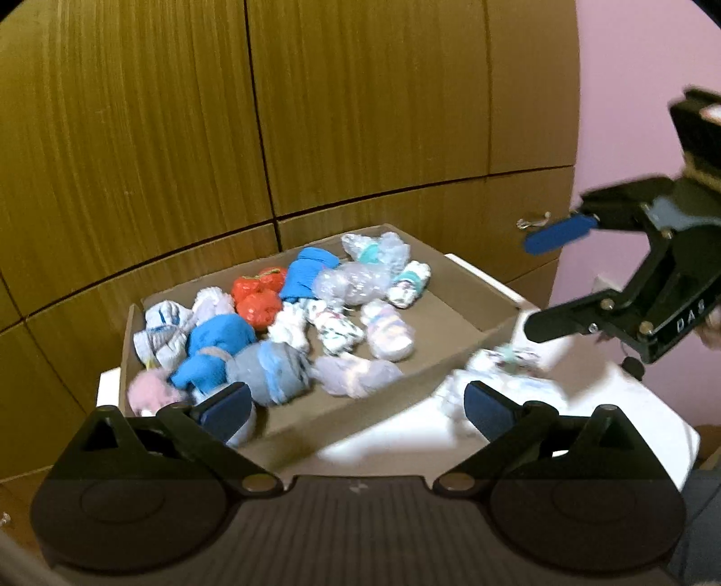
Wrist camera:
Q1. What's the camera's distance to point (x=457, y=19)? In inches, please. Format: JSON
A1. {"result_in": 11.2}

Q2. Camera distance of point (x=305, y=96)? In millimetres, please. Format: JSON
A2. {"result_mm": 277}

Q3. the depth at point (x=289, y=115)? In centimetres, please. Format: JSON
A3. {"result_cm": 28.0}

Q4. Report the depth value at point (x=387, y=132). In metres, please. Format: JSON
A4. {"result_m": 0.335}

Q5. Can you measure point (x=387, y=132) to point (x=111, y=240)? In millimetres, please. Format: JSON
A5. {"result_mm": 306}

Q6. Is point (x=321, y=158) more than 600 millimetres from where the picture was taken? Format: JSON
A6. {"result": false}

